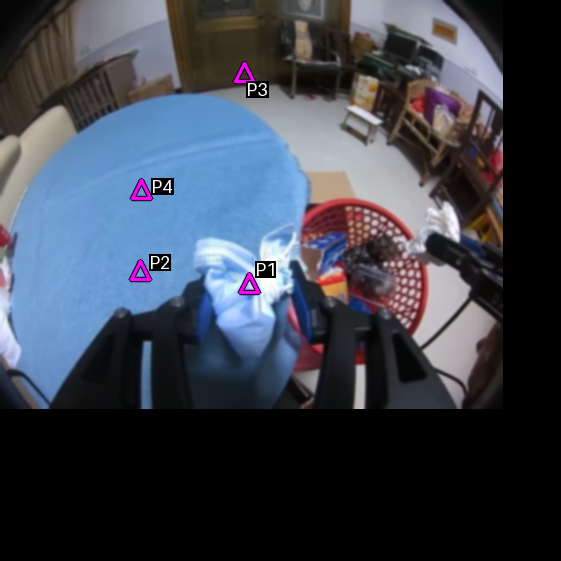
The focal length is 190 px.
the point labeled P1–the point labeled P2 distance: 13.8 cm.
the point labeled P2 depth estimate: 16.8 cm.
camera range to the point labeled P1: 9.3 cm.
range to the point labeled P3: 194.4 cm.
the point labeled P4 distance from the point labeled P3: 244.6 cm.
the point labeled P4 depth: 23.4 cm.
